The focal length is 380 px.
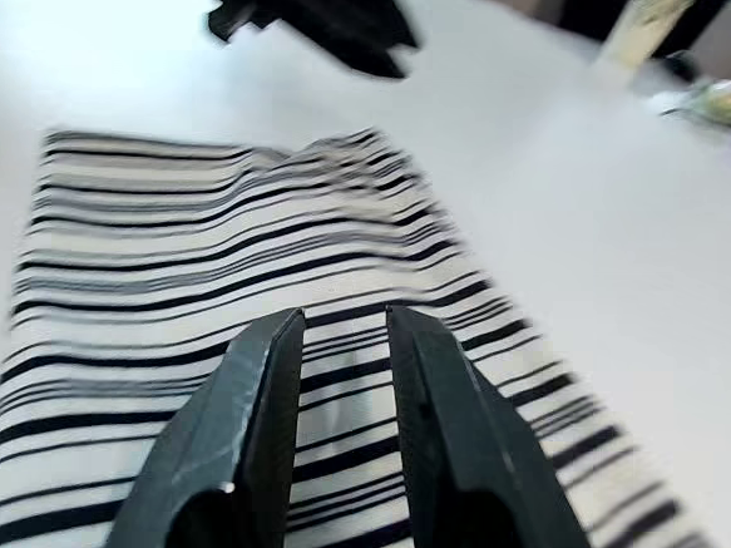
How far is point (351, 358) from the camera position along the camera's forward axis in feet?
0.419

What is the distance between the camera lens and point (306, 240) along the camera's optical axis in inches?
6.20

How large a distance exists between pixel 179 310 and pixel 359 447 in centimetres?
7.4

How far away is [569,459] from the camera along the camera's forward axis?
0.126 meters

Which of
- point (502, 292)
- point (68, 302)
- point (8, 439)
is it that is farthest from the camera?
point (502, 292)

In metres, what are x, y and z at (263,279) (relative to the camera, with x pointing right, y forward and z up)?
(-0.038, 0.141, -0.002)

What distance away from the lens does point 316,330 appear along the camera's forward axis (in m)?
0.131

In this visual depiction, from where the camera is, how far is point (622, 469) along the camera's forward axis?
0.129 metres

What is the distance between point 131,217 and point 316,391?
103mm

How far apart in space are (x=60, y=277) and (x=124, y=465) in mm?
70

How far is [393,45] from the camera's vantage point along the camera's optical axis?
0.208m

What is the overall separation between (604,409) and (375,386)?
9.1 cm

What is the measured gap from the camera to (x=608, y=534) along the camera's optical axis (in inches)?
4.41

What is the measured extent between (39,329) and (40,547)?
0.197ft

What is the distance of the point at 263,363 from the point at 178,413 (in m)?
0.016

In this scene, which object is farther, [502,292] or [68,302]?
[502,292]

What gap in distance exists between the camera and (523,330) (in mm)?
163

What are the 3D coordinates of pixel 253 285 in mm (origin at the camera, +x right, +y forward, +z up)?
(-41, 138, -4)

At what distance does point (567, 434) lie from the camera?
132 mm

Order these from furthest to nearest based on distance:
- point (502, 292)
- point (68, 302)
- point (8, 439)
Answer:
point (502, 292), point (68, 302), point (8, 439)

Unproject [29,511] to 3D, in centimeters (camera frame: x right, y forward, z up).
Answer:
(-7.6, 8.0, -5.4)

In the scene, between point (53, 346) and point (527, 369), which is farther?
point (527, 369)

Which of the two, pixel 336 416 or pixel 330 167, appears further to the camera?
pixel 330 167
